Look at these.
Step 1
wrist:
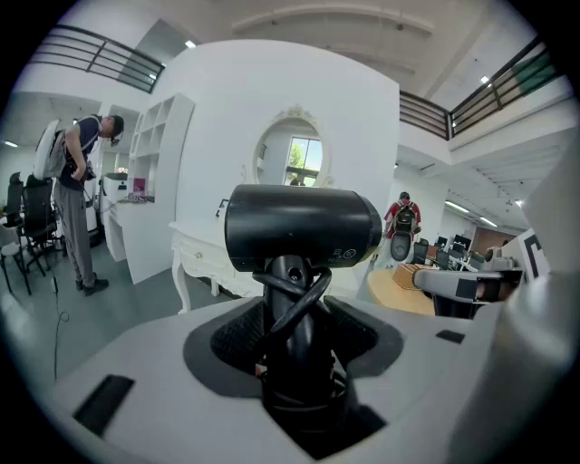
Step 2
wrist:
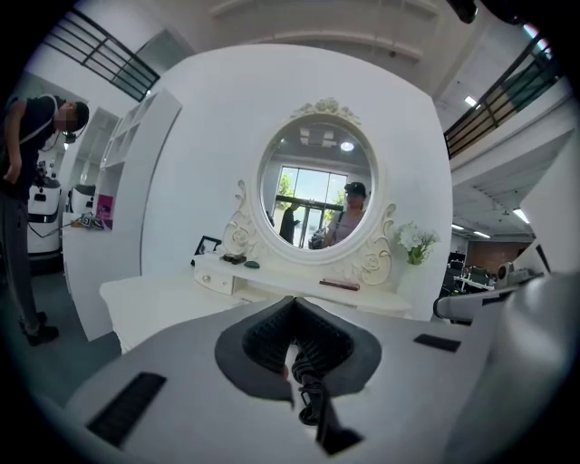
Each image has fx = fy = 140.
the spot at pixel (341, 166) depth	51.4 centimetres.
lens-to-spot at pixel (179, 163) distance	68.0 centimetres.
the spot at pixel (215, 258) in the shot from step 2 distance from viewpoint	46.0 centimetres.
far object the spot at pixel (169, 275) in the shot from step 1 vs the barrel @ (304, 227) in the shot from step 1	The spot at pixel (169, 275) in the shot from step 1.
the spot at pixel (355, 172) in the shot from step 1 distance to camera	74.5 centimetres.
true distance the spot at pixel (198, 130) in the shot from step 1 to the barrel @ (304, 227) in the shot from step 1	161.8 centimetres.
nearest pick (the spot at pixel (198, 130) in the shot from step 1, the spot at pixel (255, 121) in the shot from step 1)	The spot at pixel (255, 121) in the shot from step 1.
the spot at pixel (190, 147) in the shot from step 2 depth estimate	67.0 centimetres.
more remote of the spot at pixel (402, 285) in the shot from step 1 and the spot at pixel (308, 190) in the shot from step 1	The spot at pixel (402, 285) in the shot from step 1.
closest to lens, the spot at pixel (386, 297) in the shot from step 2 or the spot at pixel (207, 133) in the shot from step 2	The spot at pixel (386, 297) in the shot from step 2.
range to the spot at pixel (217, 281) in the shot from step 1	60.4 centimetres.
